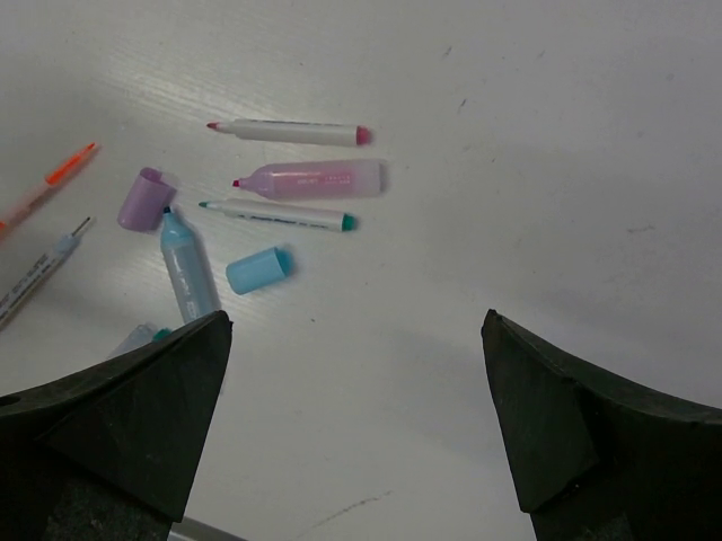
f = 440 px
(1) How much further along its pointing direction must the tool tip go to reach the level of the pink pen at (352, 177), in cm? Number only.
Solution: 16.2
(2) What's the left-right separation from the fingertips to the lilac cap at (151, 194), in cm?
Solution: left by 14.9
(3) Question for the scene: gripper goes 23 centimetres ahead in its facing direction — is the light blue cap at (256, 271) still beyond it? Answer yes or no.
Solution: No.
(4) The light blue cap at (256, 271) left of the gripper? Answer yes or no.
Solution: Yes.
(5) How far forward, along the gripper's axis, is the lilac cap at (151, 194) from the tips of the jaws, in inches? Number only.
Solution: 6.1
